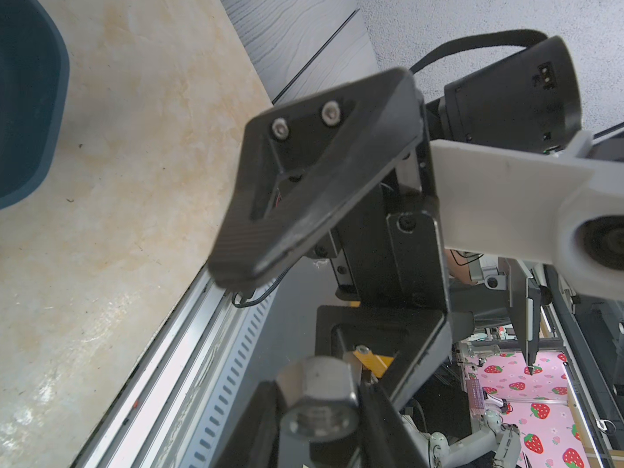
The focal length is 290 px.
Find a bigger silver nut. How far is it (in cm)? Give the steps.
Pixel: (315, 384)
Edges: (285, 402), (356, 395)
Size in the image = √((356 − 285)² + (402 − 395)²) = 71 px
True size ≈ 1.9 cm
Distance from the camera = focal length × true size / size in the image = 290 × 1.9 / 71 = 7.8 cm
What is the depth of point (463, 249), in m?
0.132
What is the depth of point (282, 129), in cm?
10.9
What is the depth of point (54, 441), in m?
0.222
